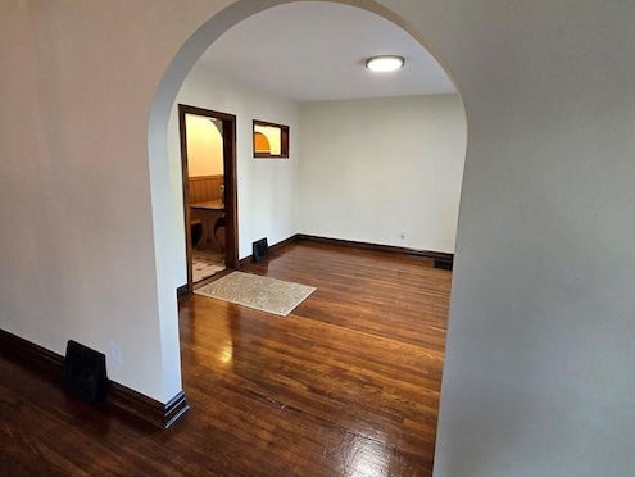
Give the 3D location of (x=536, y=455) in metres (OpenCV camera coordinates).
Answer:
(0.68, 0.67, 1.06)

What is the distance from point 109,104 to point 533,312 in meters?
1.94

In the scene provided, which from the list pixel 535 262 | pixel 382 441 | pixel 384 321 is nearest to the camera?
pixel 535 262

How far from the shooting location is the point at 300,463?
1628mm

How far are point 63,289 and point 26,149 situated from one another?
34.4 inches

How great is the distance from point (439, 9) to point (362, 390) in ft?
6.76

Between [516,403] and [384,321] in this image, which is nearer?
[516,403]

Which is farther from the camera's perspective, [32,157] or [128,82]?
[32,157]

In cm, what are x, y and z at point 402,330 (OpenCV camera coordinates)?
(74, 79, 288)

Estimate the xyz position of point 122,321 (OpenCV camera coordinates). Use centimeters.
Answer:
(-110, 46, 180)

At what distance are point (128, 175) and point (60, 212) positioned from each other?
66cm

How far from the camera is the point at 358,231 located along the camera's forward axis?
5.37m

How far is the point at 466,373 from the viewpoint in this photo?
3.60ft

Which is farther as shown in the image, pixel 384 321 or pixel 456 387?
pixel 384 321

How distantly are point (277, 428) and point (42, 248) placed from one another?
71.2 inches

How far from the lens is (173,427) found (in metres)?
1.80

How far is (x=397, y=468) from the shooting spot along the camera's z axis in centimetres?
163

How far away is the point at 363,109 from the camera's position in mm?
4855

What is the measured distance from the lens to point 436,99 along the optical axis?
14.5 feet

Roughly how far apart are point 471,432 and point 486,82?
1.12 m

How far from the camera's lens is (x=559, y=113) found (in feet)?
2.74

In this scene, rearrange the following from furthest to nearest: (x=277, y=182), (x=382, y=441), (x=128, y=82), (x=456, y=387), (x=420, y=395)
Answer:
(x=277, y=182) → (x=420, y=395) → (x=382, y=441) → (x=128, y=82) → (x=456, y=387)

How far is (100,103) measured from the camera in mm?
1513
